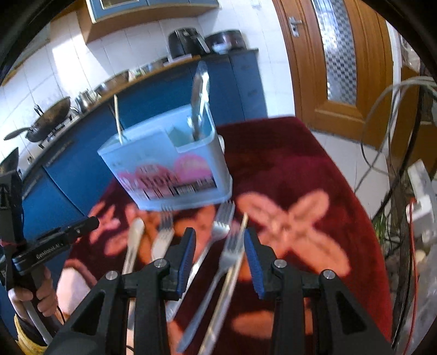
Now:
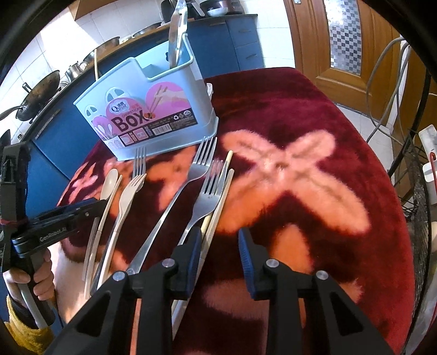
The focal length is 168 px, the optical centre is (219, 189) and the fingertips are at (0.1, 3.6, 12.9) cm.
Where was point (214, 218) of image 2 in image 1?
[235, 271]
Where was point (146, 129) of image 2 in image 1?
[171, 188]
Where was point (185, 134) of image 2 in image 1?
[206, 195]
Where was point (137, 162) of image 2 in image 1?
[164, 218]
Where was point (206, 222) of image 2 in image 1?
[229, 274]
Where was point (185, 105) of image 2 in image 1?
[207, 173]
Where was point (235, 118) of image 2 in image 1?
[246, 180]
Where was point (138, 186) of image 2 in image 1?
[168, 240]
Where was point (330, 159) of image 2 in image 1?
[324, 217]
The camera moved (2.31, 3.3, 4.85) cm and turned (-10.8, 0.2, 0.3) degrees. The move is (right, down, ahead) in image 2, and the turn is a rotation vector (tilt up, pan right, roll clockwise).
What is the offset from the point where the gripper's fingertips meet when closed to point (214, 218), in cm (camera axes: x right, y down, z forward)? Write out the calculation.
Match in image 1: (235, 271)
Lens distortion: too large to triangulate
Depth ≈ 13.3 cm
Right of the camera = (x − centre x) × depth / focal length = (214 − 219) × 13.3 / 168 = -0.4 cm
Down from the camera = (y − centre y) × depth / focal length = (218 − 189) × 13.3 / 168 = 2.3 cm
Offset = (right, down, depth) − fingertips = (-0.4, 2.3, 13.3) − (0.1, 3.6, 12.9) = (-0.5, -1.3, 0.4) cm
Is that point where the fingertips would close? maybe
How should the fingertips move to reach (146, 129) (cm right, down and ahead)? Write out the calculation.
Match in image 1: (171, 188)
Lens distortion: too large to triangulate
Depth ≈ 19.8 cm
Right of the camera ≈ -9.7 cm
Down from the camera ≈ -8.1 cm
Offset = (right, down, depth) − fingertips = (-9.7, -8.1, 19.8) − (0.1, 3.6, 12.9) = (-9.8, -11.7, 6.9) cm
Is that point where the fingertips would close? no
